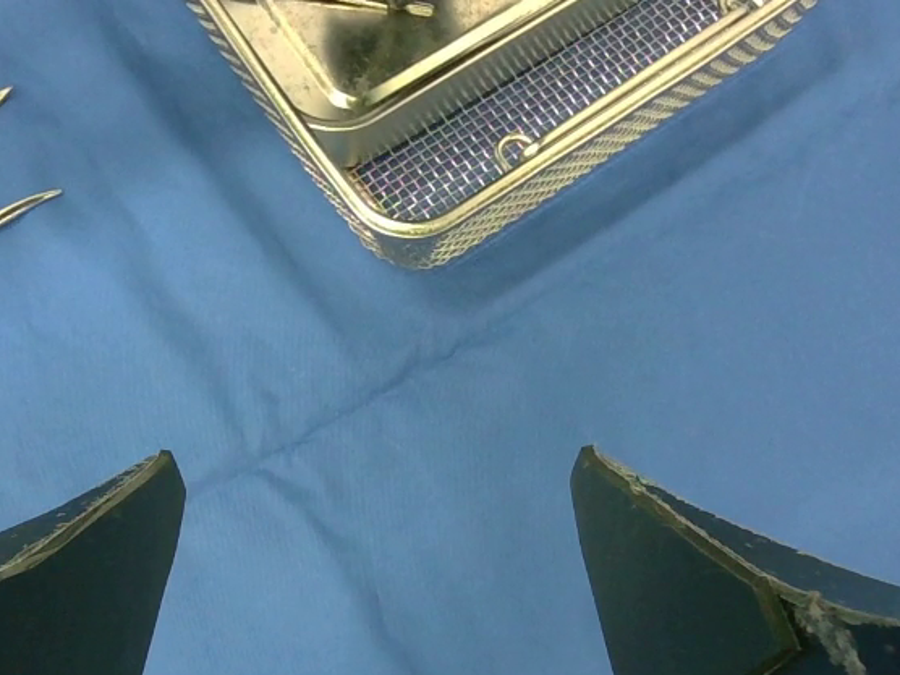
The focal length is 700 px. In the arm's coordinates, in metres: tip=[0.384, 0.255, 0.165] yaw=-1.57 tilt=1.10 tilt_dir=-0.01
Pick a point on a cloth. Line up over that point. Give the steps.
Cloth: at (769, 316)
Going straight down, the gripper lands at: (369, 506)
Offset right in the image ≈ 0.180 m
Offset up in the image ≈ 0.084 m
Image right, in the arm's axes = (cos(yaw), sin(yaw)) = (cos(-1.57), sin(-1.57)) = (0.001, -1.000)
Image up, in the arm's axes = (-sin(yaw), cos(yaw)) = (1.000, 0.001)
Move = offset right × image right + offset up × image up = 0.180 × (0.001, -1.000) + 0.084 × (1.000, 0.001) = (0.084, -0.180) m
Target = tip + move = (0.384, 0.255) + (0.084, -0.180) = (0.468, 0.075) m
Distance to move = √(0.084² + (-0.180)²) = 0.199 m
Lined up already (within 0.02 m)? 0.199 ≥ 0.02, so no
